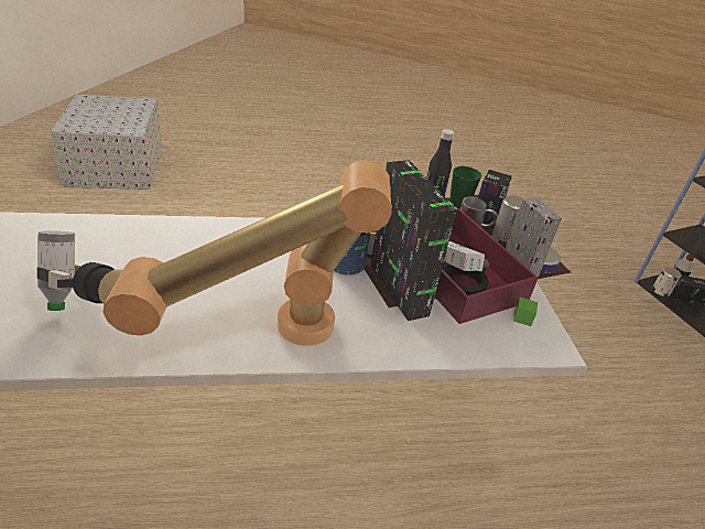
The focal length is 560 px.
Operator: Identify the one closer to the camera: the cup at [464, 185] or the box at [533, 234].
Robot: the box
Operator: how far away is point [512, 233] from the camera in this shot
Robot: 1.36 m
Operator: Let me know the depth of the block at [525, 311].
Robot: 1.22 m
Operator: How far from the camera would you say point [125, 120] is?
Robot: 2.55 m
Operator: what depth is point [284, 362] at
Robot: 1.08 m
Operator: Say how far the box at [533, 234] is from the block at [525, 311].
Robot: 0.19 m
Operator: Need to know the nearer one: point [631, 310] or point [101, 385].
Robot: point [101, 385]
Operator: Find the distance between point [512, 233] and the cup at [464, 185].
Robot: 0.23 m
